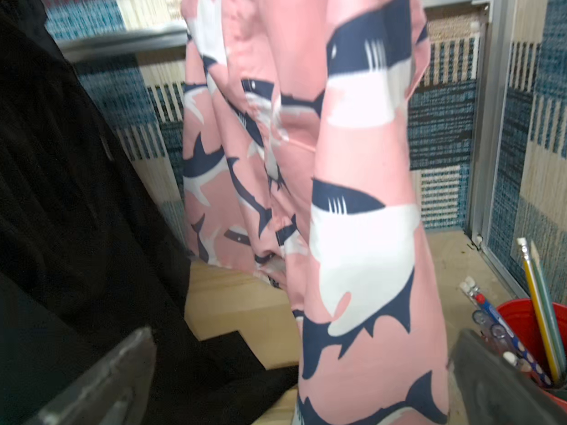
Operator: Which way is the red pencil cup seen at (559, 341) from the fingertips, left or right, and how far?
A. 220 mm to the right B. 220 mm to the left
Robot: A.
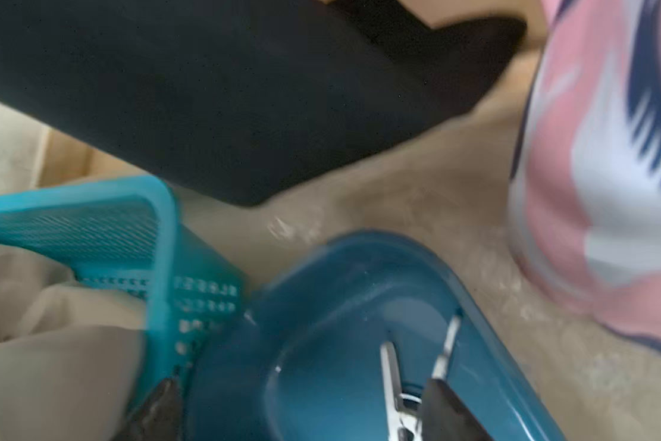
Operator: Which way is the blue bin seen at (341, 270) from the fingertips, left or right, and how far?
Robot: 20 mm to the right.
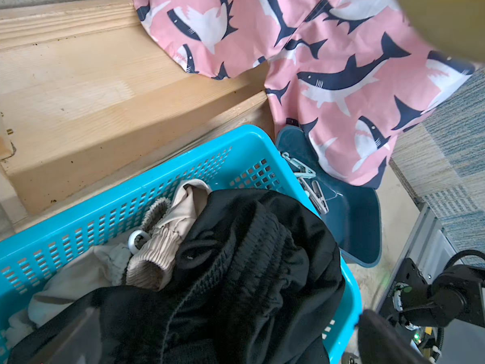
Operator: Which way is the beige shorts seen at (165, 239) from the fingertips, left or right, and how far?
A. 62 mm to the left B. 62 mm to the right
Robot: A.
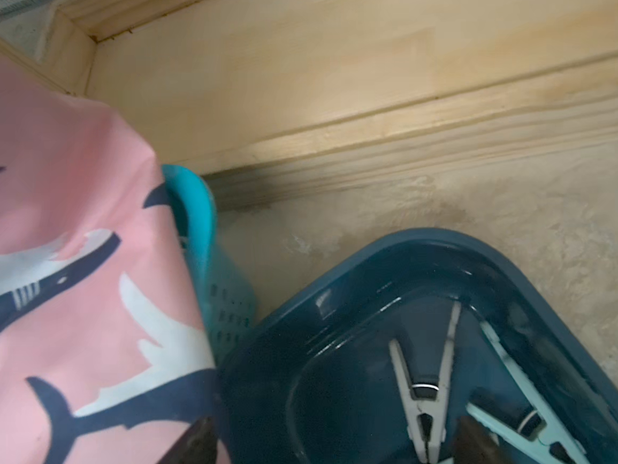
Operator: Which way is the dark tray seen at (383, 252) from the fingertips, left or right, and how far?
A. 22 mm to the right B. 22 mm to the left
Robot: A.
